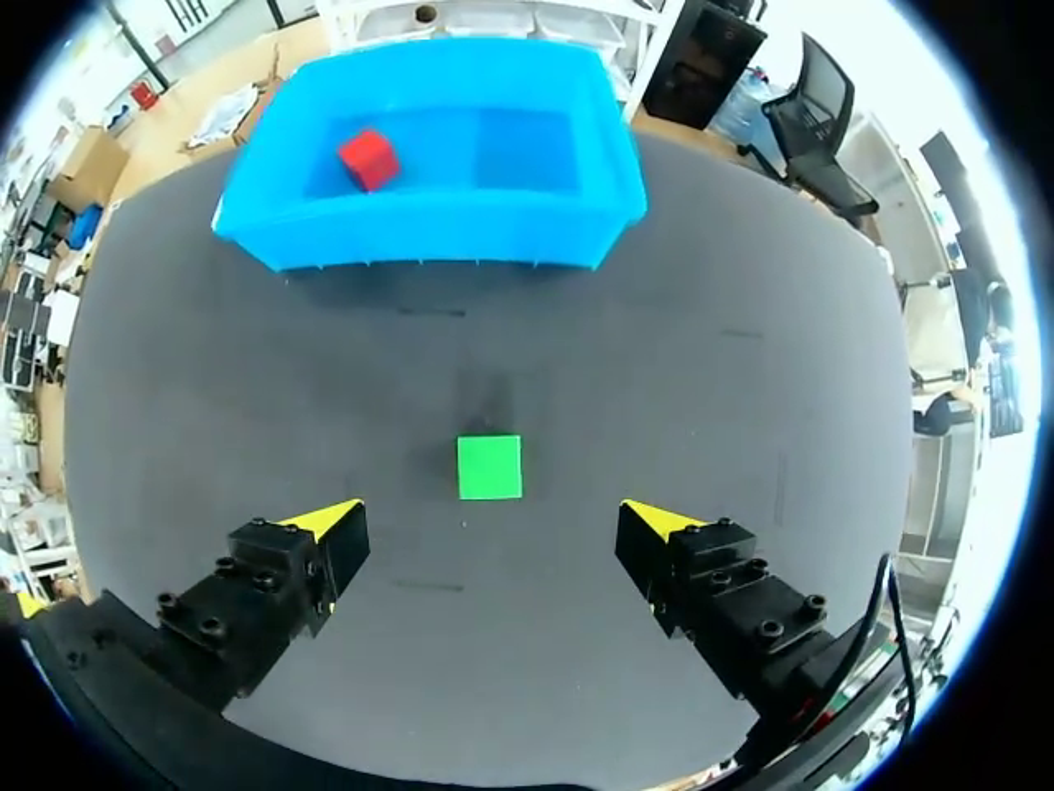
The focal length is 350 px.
### To reach the red cube at (x=371, y=159) in this image, which way should the green cube at (x=489, y=465) go vertically?
up

### Is the green cube at (x=489, y=465) too wide to fit in the gripper, which opens to 10 mm? (yes/no)
yes

### is the blue box at (x=430, y=248) down or up from the green cube at (x=489, y=465) in the frame
up

